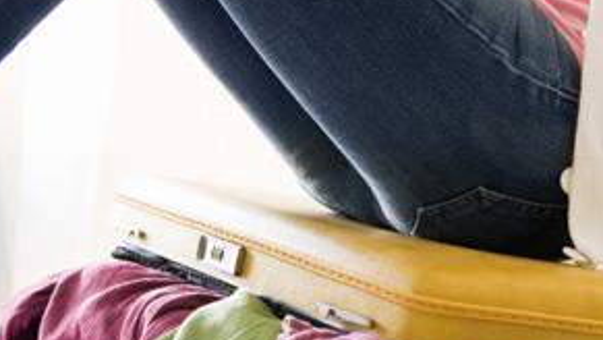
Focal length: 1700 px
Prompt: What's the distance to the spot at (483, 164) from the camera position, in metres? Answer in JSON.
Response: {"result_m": 1.56}

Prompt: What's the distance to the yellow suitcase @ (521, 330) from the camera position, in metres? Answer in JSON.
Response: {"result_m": 1.37}

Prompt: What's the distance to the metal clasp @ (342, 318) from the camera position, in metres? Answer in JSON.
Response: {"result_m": 1.43}

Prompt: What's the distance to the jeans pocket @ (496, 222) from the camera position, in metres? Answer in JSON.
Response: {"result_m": 1.62}

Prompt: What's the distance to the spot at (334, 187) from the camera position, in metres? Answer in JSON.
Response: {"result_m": 1.76}

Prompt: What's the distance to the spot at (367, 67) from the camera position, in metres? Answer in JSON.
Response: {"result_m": 1.49}

